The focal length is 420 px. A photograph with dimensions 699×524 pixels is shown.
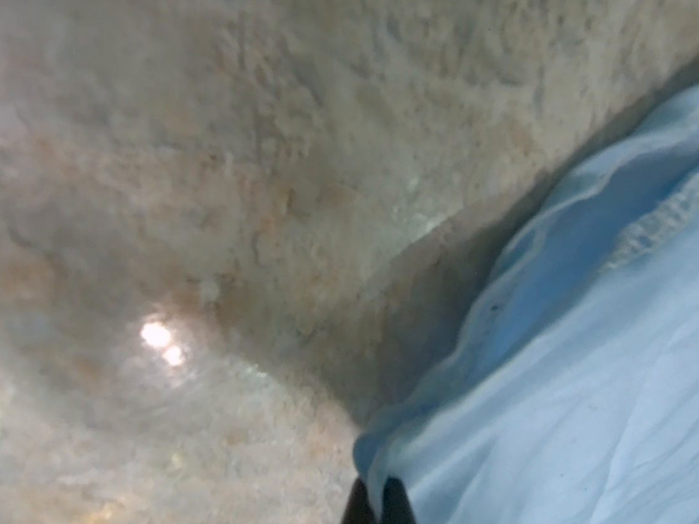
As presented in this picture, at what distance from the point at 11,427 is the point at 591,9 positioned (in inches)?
4.46

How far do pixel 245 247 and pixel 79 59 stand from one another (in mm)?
31

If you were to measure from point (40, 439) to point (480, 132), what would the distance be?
9.0cm

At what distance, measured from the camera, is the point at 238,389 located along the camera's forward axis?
0.283 feet

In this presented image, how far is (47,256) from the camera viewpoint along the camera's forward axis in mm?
60

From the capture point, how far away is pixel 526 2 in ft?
0.201

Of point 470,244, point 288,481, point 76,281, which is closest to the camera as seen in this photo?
point 76,281

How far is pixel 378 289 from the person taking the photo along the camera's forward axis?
0.084m

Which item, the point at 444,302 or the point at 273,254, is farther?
the point at 444,302

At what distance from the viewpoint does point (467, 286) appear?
9.2 centimetres

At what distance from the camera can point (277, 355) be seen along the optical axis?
8.5 centimetres

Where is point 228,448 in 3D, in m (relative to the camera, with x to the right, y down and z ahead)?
(-0.026, 0.038, 0.095)

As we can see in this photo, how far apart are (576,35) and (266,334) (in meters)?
0.072

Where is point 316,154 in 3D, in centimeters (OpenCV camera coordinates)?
(-0.5, -1.5, 6.4)

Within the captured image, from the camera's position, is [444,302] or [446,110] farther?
[444,302]

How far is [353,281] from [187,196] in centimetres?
3.3

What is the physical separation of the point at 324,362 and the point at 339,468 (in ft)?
0.135

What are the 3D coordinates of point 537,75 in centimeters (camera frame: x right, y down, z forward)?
(3.2, -2.9, 6.9)

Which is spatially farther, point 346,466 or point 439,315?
point 346,466

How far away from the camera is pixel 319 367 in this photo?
0.091m

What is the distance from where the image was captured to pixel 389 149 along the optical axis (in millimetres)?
68

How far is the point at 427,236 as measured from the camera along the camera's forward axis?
8.0 cm

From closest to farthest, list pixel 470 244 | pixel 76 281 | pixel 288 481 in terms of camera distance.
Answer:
1. pixel 76 281
2. pixel 470 244
3. pixel 288 481
